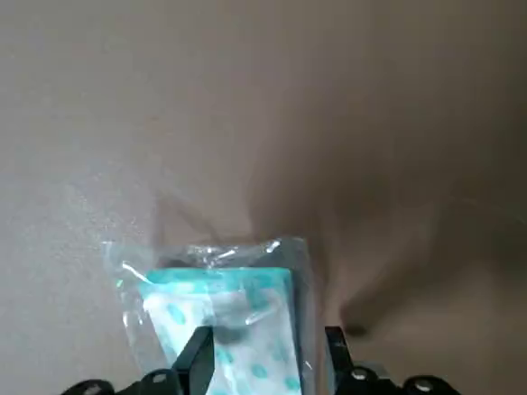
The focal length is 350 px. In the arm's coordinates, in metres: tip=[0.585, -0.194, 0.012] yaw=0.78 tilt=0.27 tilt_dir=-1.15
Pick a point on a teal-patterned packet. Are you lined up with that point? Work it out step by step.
Teal-patterned packet: at (229, 338)
Where the gripper would land: (272, 334)
Offset right in the image ≈ -0.019 m
Offset up in the image ≈ -0.001 m
Image right, in the arm's axes = (cos(yaw), sin(yaw)) = (cos(0.78), sin(0.78)) = (0.711, 0.703)
Image up, in the arm's axes = (-sin(yaw), cos(yaw)) = (-0.703, 0.711)
Move = offset right × image right + offset up × image up = -0.019 × (0.711, 0.703) + (-0.001) × (-0.703, 0.711) = (-0.013, -0.014) m
New position = tip + move = (0.585, -0.194) + (-0.013, -0.014) = (0.572, -0.208) m
Length of the move = √((-0.013)² + (-0.014)²) = 0.019 m
Lined up (within 0.02 m)? 0.019 < 0.02, so yes
